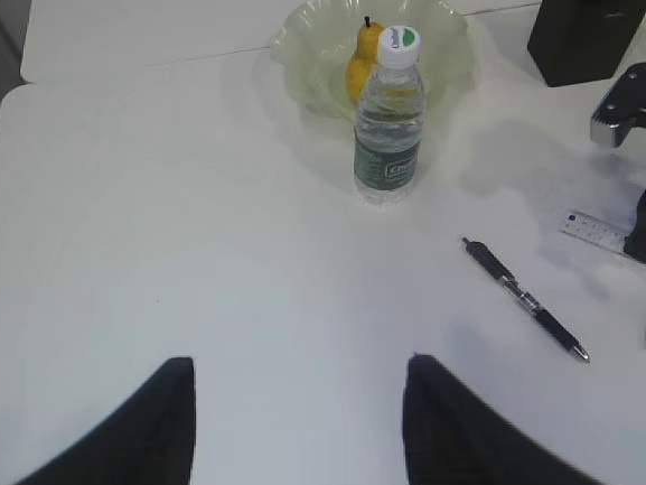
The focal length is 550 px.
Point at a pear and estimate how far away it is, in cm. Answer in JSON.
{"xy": [363, 61], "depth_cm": 58.1}
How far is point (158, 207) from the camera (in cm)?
57.9
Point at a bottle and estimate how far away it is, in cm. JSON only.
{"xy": [391, 106], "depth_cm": 45.2}
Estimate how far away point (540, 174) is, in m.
0.558
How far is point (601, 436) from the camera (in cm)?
42.7
